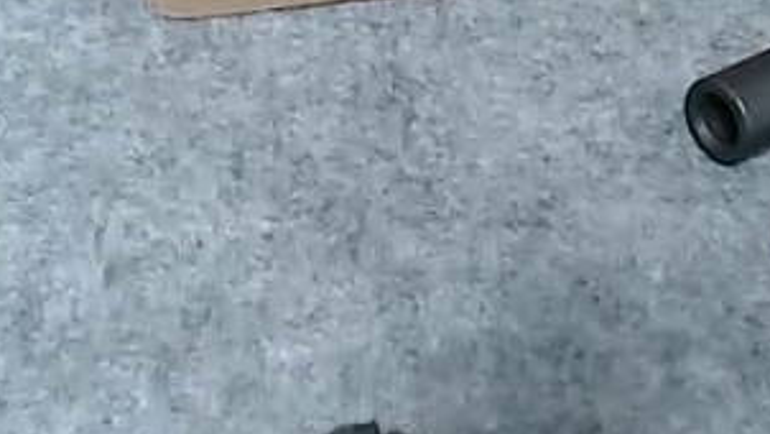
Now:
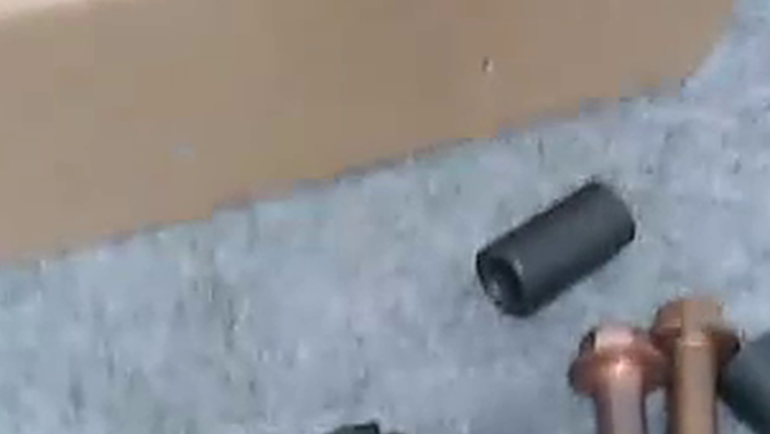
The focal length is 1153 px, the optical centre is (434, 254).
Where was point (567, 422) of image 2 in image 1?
[768, 284]
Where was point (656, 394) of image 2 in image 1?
out of view
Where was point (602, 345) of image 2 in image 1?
out of view
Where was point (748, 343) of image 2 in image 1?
out of view
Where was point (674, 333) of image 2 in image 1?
out of view
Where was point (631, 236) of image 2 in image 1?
out of view
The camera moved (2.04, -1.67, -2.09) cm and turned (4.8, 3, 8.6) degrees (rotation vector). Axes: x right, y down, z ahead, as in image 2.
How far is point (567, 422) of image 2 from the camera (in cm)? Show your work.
Same point in image 1: (768, 284)
Lens distortion: small
Without the rotation = (768, 284) rotated by (-4.8, -3, -8.6) degrees = (713, 334)
Shift in x = 713 - 567 = 146 px
Pixels from centre = 713 - 434 = 279 px
Depth = (focal length · move right - pixels from centre · move ahead) / shift = (1153 · 2.04 - 279 · (-2.09)) / 146 = (2352.12 - (-583.11)) / 146 = 2935.23 / 146 = 20.1 cm
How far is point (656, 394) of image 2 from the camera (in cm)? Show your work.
Same point in image 1: out of view, so can't triangulate
Estimated depth ≈ 20.8 cm
